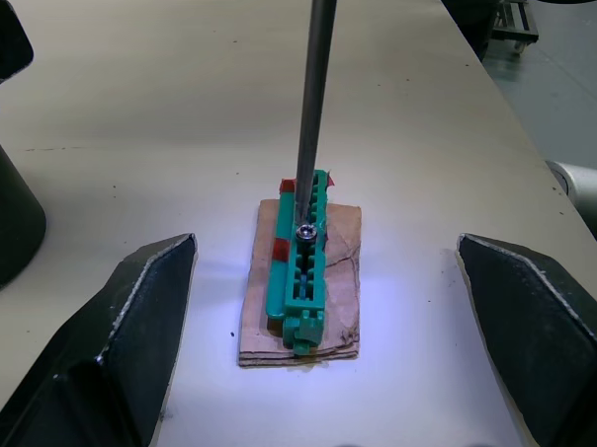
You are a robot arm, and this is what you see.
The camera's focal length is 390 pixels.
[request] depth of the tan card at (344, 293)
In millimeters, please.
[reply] 91
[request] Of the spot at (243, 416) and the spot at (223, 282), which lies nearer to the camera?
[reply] spot at (243, 416)
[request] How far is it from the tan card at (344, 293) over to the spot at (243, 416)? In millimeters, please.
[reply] 34
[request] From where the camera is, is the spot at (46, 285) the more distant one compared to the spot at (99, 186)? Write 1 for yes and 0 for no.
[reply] 0
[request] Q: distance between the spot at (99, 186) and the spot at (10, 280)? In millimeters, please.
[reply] 35
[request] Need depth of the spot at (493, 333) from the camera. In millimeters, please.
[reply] 84
